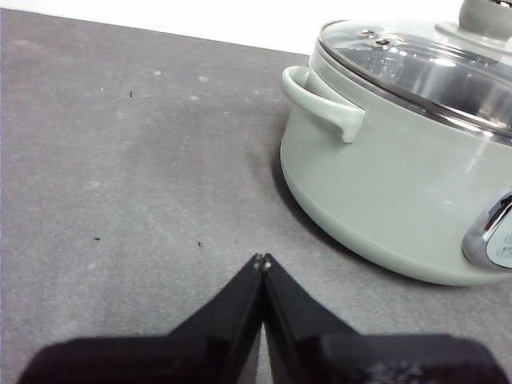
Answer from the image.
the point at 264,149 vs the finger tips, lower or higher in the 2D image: Higher.
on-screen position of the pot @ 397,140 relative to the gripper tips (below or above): Above.
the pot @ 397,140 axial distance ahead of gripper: 10.8 centimeters.
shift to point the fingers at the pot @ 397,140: 8.4 centimeters right, 2.3 centimeters up.
